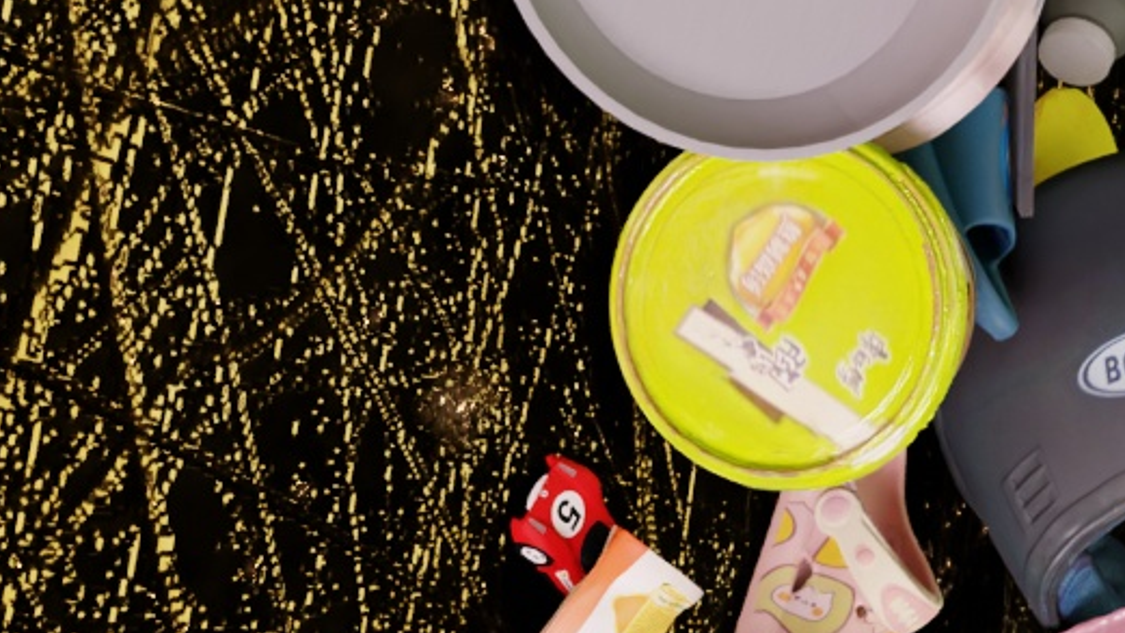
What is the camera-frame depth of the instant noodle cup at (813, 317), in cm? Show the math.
Opposite edges: (610, 317), (973, 317)
True size across the view ≈ 14.8 cm
Size in pixels = 973 - 610 = 363 px
Focal length ≈ 1980 px
Distance = focal length · true size / size in pixels = 1980 · 14.8 / 363 = 80.7 cm
